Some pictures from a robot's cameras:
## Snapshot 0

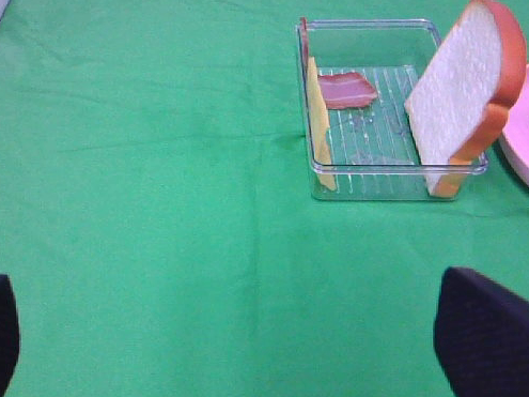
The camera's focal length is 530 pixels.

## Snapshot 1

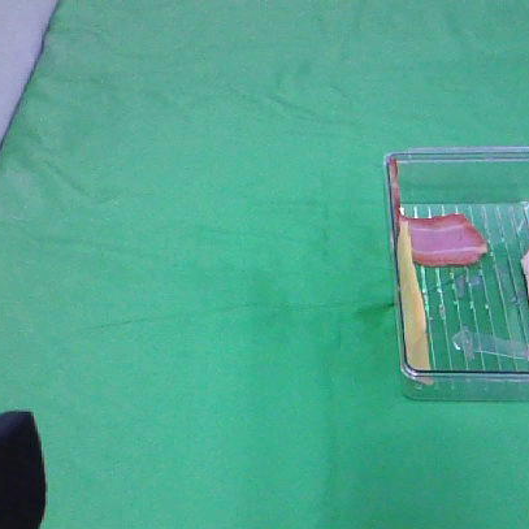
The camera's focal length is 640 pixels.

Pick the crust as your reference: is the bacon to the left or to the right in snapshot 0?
left

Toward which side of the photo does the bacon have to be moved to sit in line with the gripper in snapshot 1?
left

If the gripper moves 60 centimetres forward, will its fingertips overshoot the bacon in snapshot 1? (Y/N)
Y

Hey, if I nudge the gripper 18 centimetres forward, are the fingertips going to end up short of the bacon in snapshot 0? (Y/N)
Y

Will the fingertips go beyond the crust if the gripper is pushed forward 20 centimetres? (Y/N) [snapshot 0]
N

